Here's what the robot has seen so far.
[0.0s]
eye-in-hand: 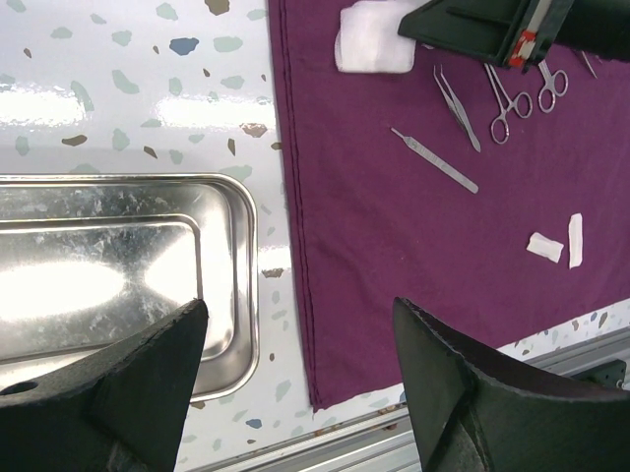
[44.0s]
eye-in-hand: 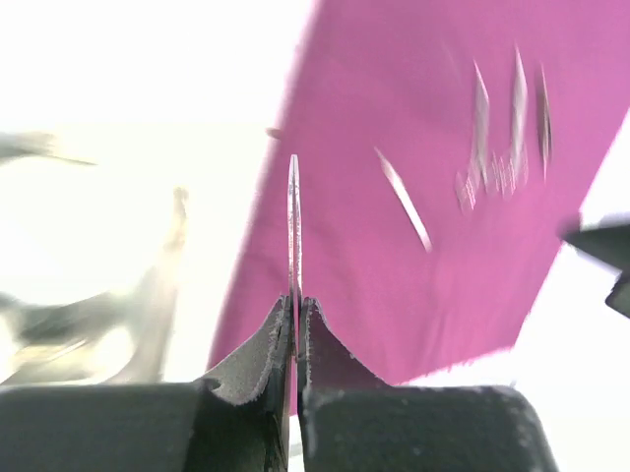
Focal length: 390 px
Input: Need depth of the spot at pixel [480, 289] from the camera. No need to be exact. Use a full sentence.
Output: The distance from the camera to the spot at pixel [480, 289] comes out to 51 cm.
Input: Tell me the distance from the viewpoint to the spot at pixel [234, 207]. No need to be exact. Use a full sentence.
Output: The distance from the camera to the spot at pixel [234, 207] comes out to 24 cm.
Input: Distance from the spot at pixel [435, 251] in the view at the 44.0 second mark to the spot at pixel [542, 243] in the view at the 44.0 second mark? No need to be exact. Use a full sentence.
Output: Going straight from the spot at pixel [542, 243] in the view at the 44.0 second mark to the spot at pixel [435, 251] in the view at the 44.0 second mark covers 27 cm.
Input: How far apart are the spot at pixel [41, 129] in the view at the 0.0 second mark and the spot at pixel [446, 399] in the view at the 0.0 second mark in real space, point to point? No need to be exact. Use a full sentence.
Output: The estimated distance from the spot at pixel [446, 399] in the view at the 0.0 second mark to the spot at pixel [41, 129] in the view at the 0.0 second mark is 27 cm.
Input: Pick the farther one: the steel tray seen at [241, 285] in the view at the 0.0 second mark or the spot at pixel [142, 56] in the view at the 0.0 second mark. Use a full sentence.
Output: As for the steel tray seen at [241, 285] in the view at the 0.0 second mark and the spot at pixel [142, 56] in the view at the 0.0 second mark, the farther away is the steel tray seen at [241, 285] in the view at the 0.0 second mark.
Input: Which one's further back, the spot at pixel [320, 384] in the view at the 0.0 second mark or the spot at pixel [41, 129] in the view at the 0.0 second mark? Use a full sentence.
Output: For the spot at pixel [320, 384] in the view at the 0.0 second mark versus the spot at pixel [41, 129] in the view at the 0.0 second mark, the deeper object is the spot at pixel [320, 384] in the view at the 0.0 second mark.
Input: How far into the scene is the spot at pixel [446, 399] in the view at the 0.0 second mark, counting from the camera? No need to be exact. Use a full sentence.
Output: The spot at pixel [446, 399] in the view at the 0.0 second mark lies at roughly 9 cm from the camera.
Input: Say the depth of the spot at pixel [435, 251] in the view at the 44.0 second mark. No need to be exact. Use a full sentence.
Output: The estimated depth of the spot at pixel [435, 251] in the view at the 44.0 second mark from the camera is 40 cm.
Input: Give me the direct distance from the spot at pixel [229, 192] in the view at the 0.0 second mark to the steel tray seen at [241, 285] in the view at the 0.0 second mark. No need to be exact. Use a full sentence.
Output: A straight line from the spot at pixel [229, 192] in the view at the 0.0 second mark to the steel tray seen at [241, 285] in the view at the 0.0 second mark would be 7 cm long.
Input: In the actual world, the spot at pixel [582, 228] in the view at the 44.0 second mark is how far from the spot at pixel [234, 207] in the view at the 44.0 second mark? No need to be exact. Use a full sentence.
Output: Taking depth into account, the spot at pixel [582, 228] in the view at the 44.0 second mark and the spot at pixel [234, 207] in the view at the 44.0 second mark are 21 cm apart.
